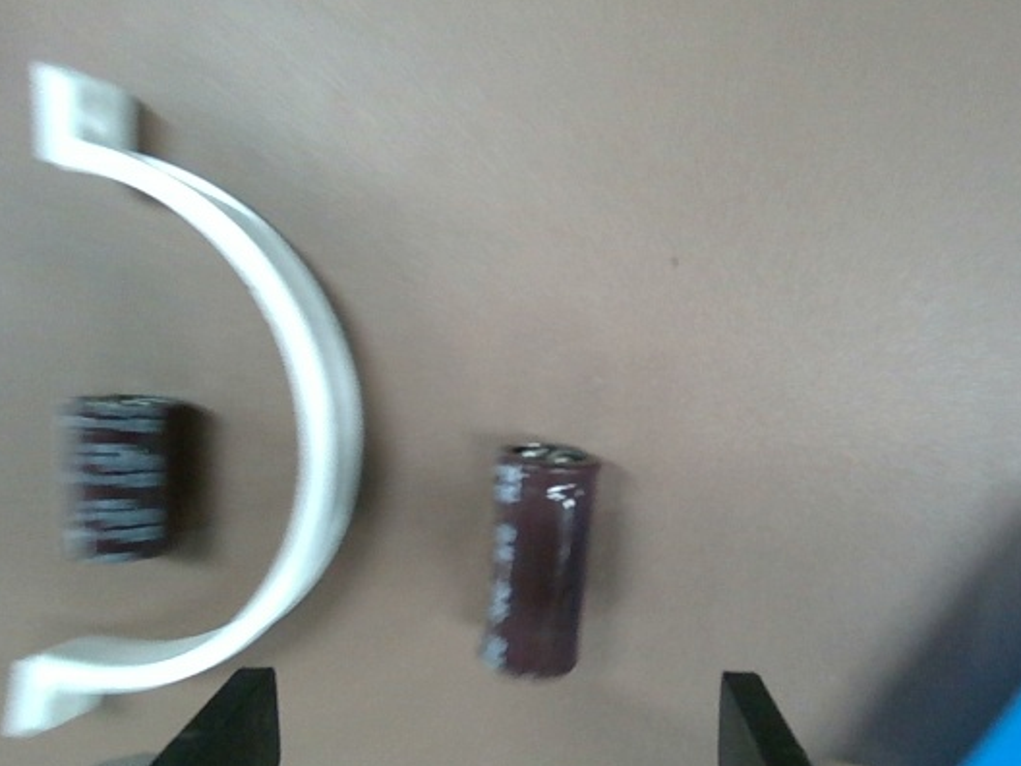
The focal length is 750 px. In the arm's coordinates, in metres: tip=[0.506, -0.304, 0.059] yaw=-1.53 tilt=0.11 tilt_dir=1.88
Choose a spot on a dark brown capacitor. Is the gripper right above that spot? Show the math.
Dark brown capacitor: at (544, 558)
Going straight down, the gripper lands at: (524, 637)
Gap right in the picture ≈ 0.006 m
Gap up in the picture ≈ 0.022 m
Picture right, in the arm's axes = (cos(yaw), sin(yaw)) = (cos(-1.53), sin(-1.53)) = (0.041, -0.999)
Picture up, in the arm's axes = (-sin(yaw), cos(yaw)) = (0.999, 0.041)
Move = gap right · picture right + gap up · picture up = 0.006 · (0.041, -0.999) + 0.022 · (0.999, 0.041) = (0.022, -0.005) m
New position = tip + move = (0.506, -0.304) + (0.022, -0.005) = (0.528, -0.309) m
Distance to move = √(0.022² + (-0.005)²) = 0.023 m
Lined up (within 0.02 m)? 0.023 ≥ 0.02, so no
